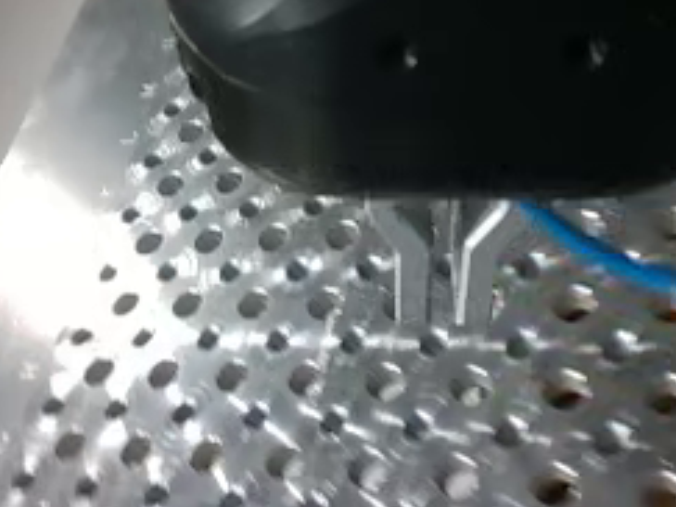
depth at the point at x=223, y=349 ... 213 millimetres.
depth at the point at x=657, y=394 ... 165 millimetres.
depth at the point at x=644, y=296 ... 176 millimetres.
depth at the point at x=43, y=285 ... 249 millimetres.
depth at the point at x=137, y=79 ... 284 millimetres.
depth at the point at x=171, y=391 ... 212 millimetres.
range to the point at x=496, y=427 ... 174 millimetres.
